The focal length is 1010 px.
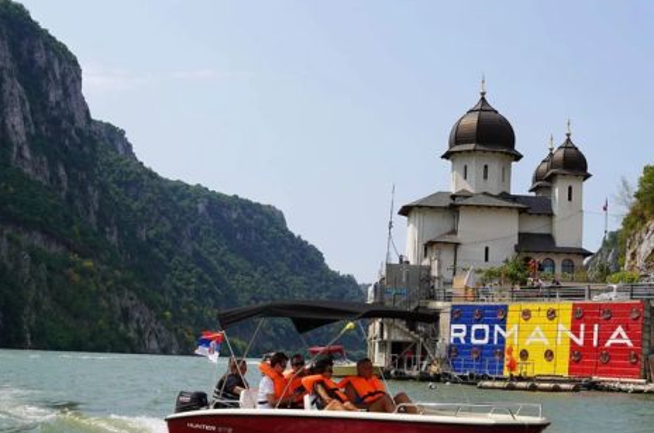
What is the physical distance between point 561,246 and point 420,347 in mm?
19711

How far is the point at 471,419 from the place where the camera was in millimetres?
15576

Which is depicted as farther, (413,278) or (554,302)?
(413,278)

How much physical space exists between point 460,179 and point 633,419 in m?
49.9

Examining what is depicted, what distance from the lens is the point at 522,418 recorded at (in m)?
15.6

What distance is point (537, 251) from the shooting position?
247 ft

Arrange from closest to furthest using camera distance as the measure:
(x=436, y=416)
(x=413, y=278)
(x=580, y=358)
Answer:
(x=436, y=416), (x=580, y=358), (x=413, y=278)

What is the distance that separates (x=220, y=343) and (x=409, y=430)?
30.2 feet

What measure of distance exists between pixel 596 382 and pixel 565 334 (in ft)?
11.9

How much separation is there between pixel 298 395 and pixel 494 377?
34.8m

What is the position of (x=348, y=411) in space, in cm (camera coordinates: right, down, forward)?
(37, 320, 1651)

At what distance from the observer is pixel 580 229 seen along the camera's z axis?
78629mm

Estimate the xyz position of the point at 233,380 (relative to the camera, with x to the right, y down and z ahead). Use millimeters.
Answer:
(-1856, 3265, 20149)

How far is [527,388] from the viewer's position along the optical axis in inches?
1877

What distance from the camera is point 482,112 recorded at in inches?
3074

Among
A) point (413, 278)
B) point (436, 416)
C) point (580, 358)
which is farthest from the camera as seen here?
point (413, 278)

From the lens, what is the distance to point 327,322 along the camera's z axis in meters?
20.5

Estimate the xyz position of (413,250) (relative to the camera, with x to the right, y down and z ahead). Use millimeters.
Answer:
(6696, 2619, 77325)

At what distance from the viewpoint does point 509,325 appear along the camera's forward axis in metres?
51.9

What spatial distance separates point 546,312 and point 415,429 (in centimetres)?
3567

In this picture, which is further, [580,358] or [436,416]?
[580,358]

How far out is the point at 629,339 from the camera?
1826 inches
